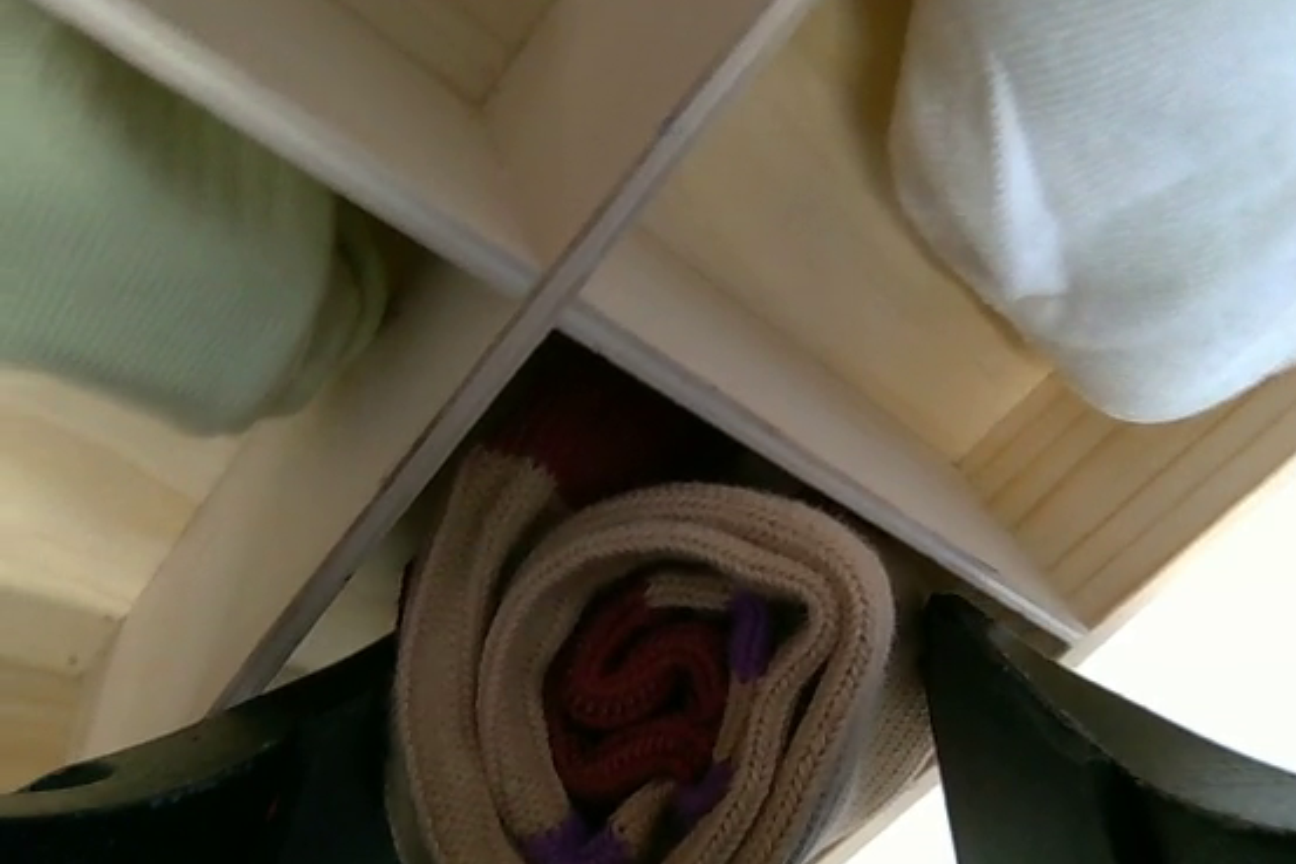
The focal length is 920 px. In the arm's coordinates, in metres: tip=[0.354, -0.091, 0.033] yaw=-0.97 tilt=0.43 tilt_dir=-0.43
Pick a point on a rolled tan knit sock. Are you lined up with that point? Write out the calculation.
Rolled tan knit sock: at (645, 787)
Where the gripper would land: (669, 525)
Offset right in the picture ≈ -0.021 m
Offset up in the picture ≈ 0.017 m, ignoring height (the point only appears below the landing spot because of the viewpoint)
Picture right, in the arm's axes = (cos(yaw), sin(yaw)) = (cos(-0.97), sin(-0.97)) = (0.565, -0.825)
Picture up, in the arm's axes = (-sin(yaw), cos(yaw)) = (0.825, 0.565)
Move = offset right × picture right + offset up × picture up = -0.021 × (0.565, -0.825) + 0.017 × (0.825, 0.565) = (0.002, 0.027) m
Target = tip + move = (0.354, -0.091) + (0.002, 0.027) = (0.356, -0.064) m
Length of the move = √(0.002² + 0.027²) = 0.027 m
Lined up (within 0.02 m)? 0.027 ≥ 0.02, so no
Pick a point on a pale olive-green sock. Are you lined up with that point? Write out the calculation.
Pale olive-green sock: at (141, 237)
Where the gripper would land: (669, 525)
Offset right in the picture ≈ -0.055 m
Offset up in the picture ≈ 0.076 m
Picture right, in the arm's axes = (cos(yaw), sin(yaw)) = (cos(-0.97), sin(-0.97)) = (0.565, -0.825)
Picture up, in the arm's axes = (-sin(yaw), cos(yaw)) = (0.825, 0.565)
Move = offset right × picture right + offset up × picture up = -0.055 × (0.565, -0.825) + 0.076 × (0.825, 0.565) = (0.032, 0.088) m
Target = tip + move = (0.354, -0.091) + (0.032, 0.088) = (0.386, -0.003) m
Length of the move = √(0.032² + 0.088²) = 0.094 m
Lined up (within 0.02 m)? 0.094 ≥ 0.02, so no
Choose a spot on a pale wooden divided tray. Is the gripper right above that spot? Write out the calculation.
Pale wooden divided tray: at (633, 73)
Where the gripper would land: (669, 525)
Offset right in the picture ≈ -0.010 m
Offset up in the picture ≈ 0.084 m
Picture right, in the arm's axes = (cos(yaw), sin(yaw)) = (cos(-0.97), sin(-0.97)) = (0.565, -0.825)
Picture up, in the arm's axes = (-sin(yaw), cos(yaw)) = (0.825, 0.565)
Move = offset right × picture right + offset up × picture up = -0.010 × (0.565, -0.825) + 0.084 × (0.825, 0.565) = (0.064, 0.056) m
Target = tip + move = (0.354, -0.091) + (0.064, 0.056) = (0.418, -0.035) m
Length of the move = √(0.064² + 0.056²) = 0.085 m
Lined up (within 0.02 m)? 0.085 ≥ 0.02, so no
